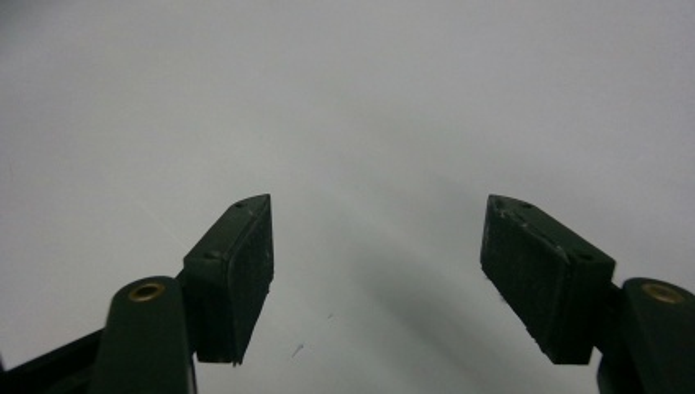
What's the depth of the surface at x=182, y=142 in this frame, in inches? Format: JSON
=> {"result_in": 7.9}
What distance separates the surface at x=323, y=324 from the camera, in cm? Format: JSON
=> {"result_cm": 15.2}
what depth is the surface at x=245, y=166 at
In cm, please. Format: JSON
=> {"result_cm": 18.7}
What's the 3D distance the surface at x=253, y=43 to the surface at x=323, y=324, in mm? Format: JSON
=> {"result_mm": 172}
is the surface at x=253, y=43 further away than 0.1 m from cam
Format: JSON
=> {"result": true}
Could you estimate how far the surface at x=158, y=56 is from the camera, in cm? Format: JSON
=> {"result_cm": 22.9}
